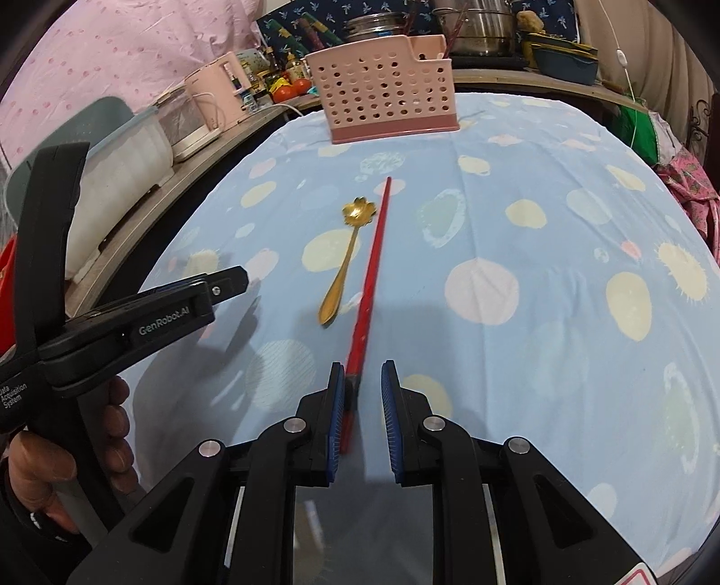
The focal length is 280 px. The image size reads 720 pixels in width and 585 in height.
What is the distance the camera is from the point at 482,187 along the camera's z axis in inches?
8.29

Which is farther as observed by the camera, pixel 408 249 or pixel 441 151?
pixel 441 151

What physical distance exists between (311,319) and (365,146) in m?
0.25

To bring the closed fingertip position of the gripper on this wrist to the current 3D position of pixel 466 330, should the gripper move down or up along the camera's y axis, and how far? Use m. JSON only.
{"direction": "up", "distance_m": 0.022}

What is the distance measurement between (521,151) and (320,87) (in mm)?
268

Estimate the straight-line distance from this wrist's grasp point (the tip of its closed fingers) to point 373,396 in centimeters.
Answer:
1.1

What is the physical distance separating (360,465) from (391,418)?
4.6 cm

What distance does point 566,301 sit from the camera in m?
0.13

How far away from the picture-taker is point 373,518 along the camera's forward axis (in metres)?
0.10

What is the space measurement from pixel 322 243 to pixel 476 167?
166 mm

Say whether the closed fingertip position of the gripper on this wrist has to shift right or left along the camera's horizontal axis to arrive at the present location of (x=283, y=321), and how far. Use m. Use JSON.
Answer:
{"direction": "left", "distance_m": 0.052}

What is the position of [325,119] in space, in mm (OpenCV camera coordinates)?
(-72, -363, 464)

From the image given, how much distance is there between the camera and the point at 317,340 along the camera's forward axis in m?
0.16

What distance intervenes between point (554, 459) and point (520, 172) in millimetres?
241

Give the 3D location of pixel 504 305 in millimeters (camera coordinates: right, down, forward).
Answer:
(80, 2, 143)

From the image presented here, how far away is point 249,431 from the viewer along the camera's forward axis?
0.14 m

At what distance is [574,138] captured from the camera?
0.24 metres

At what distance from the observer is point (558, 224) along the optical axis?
0.17 m

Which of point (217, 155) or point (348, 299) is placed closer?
point (348, 299)

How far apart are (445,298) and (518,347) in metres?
0.05

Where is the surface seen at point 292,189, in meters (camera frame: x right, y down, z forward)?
(-0.080, -0.129, 0.294)

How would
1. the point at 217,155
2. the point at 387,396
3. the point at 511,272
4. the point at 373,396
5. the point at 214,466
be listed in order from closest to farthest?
the point at 214,466, the point at 387,396, the point at 373,396, the point at 511,272, the point at 217,155

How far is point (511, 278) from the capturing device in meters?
0.15

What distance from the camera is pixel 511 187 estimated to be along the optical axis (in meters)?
0.20

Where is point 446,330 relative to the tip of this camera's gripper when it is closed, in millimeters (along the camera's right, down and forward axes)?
(44, -21, 15)

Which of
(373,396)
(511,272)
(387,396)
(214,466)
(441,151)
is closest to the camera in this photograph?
(214,466)
